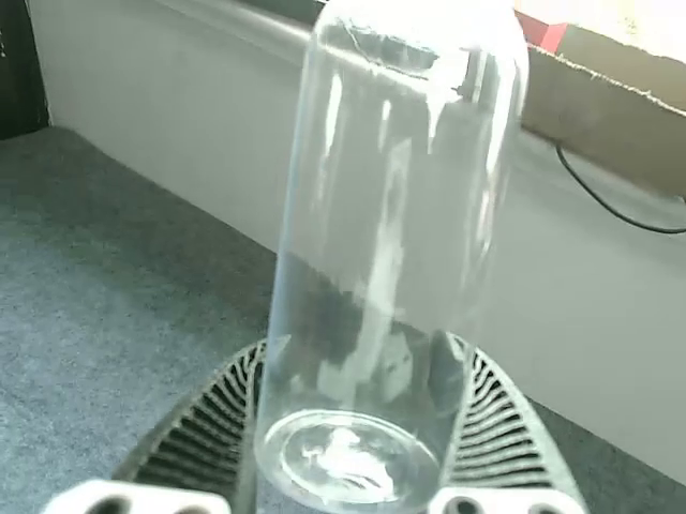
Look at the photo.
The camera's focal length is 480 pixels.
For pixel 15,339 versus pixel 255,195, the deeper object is pixel 255,195.
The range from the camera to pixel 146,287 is 529 millimetres.
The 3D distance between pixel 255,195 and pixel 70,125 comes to 340 millimetres.
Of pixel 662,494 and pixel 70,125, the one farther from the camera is pixel 70,125.
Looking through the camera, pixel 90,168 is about 667 millimetres away.
